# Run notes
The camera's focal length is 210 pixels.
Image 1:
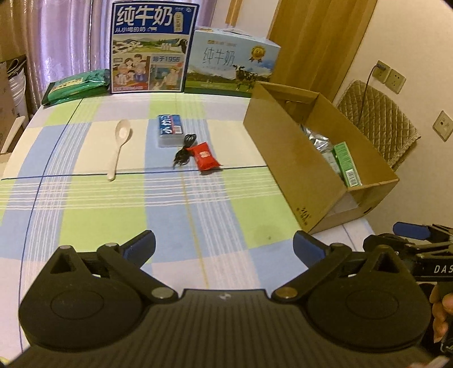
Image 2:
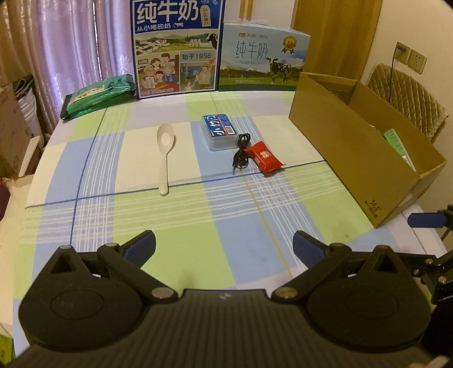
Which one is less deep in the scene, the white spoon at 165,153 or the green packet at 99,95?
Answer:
The white spoon
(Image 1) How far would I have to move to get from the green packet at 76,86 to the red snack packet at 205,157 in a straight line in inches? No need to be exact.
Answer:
Around 18 inches
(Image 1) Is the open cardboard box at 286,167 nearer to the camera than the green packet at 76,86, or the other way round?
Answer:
The open cardboard box
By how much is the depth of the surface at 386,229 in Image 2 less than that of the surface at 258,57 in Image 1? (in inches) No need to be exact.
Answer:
10 inches
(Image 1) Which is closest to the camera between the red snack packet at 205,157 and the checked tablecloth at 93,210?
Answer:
The checked tablecloth
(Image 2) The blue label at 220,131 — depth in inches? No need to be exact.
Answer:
Around 15 inches
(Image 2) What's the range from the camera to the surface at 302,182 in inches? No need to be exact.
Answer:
Around 14 inches
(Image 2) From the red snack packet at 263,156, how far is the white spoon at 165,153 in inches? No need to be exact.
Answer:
Around 7 inches
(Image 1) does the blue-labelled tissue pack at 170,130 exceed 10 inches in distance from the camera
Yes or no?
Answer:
Yes
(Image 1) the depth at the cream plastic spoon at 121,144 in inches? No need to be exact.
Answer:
Around 16 inches
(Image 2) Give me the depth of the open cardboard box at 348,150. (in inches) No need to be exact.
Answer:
Around 13 inches
